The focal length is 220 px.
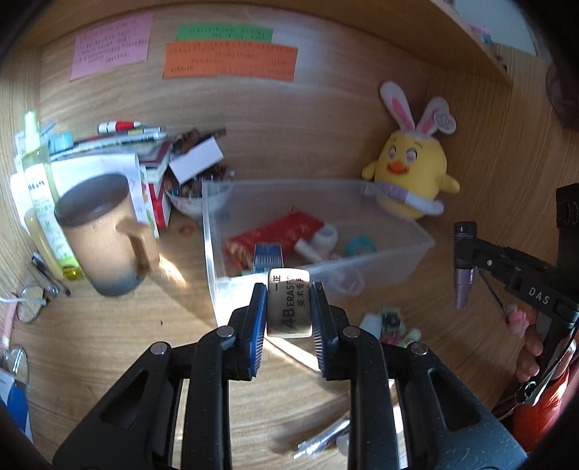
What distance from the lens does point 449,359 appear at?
183 millimetres

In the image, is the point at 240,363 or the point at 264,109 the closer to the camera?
the point at 240,363

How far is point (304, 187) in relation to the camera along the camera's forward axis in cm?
31.0

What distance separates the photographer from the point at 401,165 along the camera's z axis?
35.5 cm

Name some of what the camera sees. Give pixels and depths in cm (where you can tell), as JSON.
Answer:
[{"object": "tan rectangular eraser", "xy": [289, 307], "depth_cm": 10.8}, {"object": "clear plastic bin", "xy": [394, 260]}]

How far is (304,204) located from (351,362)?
0.911ft

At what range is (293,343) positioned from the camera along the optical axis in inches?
7.77

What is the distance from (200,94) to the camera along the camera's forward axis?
0.276m

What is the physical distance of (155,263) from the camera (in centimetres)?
18.4

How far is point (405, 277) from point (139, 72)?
0.495m

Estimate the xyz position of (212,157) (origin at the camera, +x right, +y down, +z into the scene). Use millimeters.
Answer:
(-106, -105, 280)

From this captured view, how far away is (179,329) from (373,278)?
0.212m

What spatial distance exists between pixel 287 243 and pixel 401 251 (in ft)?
0.439

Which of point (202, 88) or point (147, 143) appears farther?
point (202, 88)

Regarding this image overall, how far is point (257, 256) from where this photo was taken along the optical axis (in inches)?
8.59

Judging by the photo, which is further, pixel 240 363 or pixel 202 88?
pixel 202 88

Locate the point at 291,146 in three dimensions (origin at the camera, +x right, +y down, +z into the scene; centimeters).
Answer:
(0.3, -15.9, 38.6)

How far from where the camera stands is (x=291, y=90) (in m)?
0.319
